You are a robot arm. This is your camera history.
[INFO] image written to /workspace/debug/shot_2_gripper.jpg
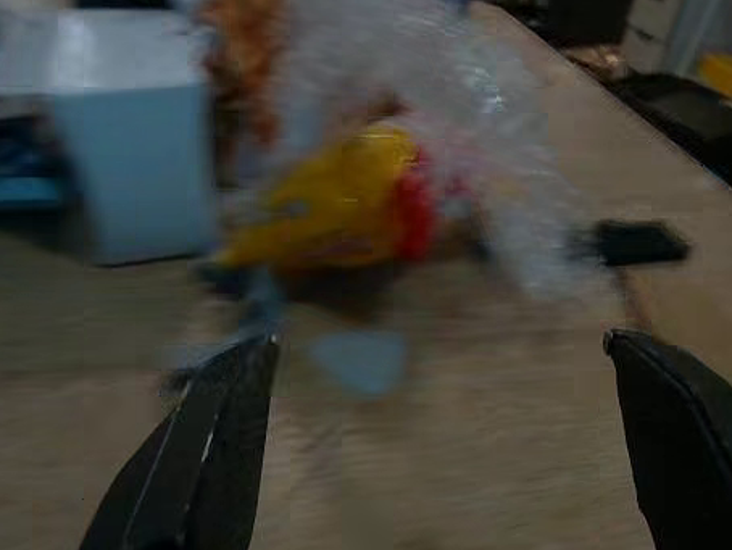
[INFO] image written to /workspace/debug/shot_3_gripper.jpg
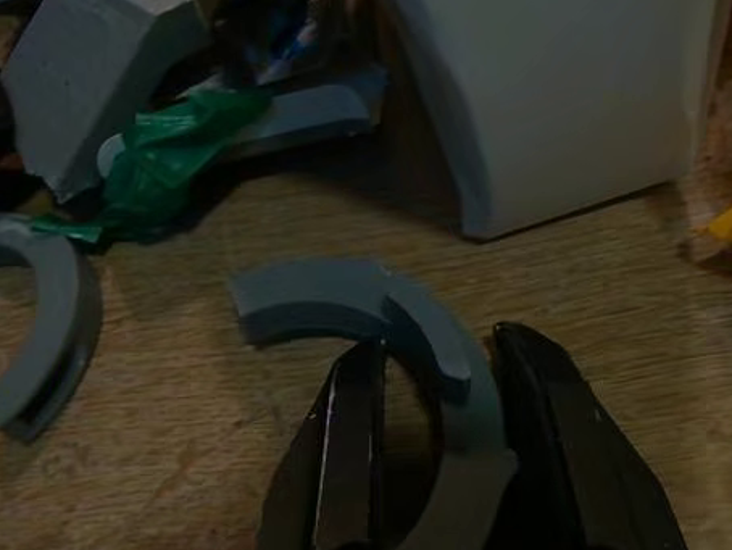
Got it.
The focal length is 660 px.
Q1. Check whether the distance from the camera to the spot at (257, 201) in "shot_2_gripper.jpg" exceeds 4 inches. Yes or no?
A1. yes

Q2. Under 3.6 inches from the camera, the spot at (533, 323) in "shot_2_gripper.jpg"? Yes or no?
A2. no

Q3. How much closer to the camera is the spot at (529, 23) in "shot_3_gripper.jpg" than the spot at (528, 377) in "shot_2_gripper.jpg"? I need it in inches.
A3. 4 inches

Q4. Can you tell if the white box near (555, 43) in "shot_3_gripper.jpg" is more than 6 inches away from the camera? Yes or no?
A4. no

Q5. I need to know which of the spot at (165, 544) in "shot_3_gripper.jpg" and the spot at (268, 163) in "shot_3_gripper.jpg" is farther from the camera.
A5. the spot at (268, 163) in "shot_3_gripper.jpg"

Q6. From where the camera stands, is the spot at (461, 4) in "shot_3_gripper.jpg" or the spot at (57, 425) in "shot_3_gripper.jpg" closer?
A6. the spot at (461, 4) in "shot_3_gripper.jpg"

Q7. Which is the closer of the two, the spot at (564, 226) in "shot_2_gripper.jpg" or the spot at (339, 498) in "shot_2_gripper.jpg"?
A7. the spot at (339, 498) in "shot_2_gripper.jpg"

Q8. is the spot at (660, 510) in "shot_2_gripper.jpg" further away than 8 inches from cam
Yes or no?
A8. no

